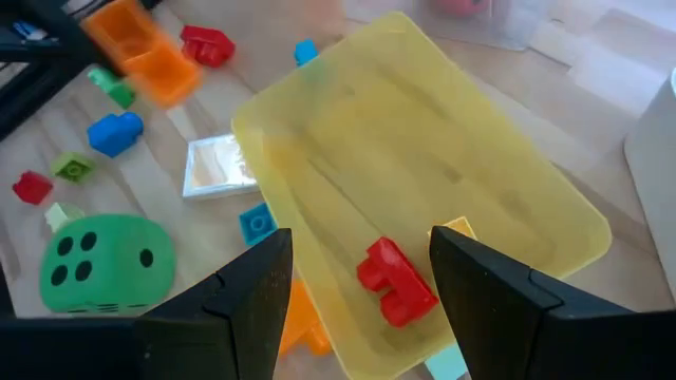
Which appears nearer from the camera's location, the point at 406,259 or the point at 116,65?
the point at 116,65

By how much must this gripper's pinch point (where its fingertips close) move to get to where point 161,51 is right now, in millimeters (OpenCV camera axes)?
(-117, -103, 101)

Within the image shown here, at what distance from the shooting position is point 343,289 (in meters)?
0.30

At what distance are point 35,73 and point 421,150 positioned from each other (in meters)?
0.58

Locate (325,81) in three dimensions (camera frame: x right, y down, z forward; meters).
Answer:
(-0.011, -0.119, 0.385)

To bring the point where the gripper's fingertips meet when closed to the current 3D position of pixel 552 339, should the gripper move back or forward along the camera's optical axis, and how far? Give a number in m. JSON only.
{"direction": "back", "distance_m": 0.053}

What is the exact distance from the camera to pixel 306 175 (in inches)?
13.74

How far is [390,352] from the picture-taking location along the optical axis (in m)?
0.27

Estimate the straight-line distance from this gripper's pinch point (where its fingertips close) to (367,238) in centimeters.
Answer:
20.2

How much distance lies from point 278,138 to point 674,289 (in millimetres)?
347

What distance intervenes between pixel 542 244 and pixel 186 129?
0.39m

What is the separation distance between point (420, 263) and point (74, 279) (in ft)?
0.94

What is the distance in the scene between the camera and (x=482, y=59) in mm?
342

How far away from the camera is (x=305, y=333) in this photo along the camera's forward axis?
27.2 cm

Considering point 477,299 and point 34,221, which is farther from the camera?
point 34,221

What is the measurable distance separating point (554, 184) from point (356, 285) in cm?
18.4

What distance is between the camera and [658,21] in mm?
306

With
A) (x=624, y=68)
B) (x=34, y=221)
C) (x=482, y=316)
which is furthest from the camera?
(x=34, y=221)

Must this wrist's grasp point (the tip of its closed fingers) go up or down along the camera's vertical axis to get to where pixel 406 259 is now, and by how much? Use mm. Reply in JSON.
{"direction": "down", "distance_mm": 39}

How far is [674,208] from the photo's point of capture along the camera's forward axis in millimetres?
222

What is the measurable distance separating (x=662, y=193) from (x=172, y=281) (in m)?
0.41

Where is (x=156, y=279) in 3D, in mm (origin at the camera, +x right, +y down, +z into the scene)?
(-168, 85, 322)

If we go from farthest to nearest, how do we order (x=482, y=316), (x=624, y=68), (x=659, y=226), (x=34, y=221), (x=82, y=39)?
(x=34, y=221), (x=624, y=68), (x=659, y=226), (x=82, y=39), (x=482, y=316)

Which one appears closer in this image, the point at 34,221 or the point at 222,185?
the point at 222,185

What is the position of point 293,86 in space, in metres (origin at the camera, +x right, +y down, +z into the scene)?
(-0.046, -0.112, 0.378)

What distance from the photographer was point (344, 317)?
288 mm

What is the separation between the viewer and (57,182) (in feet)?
1.47
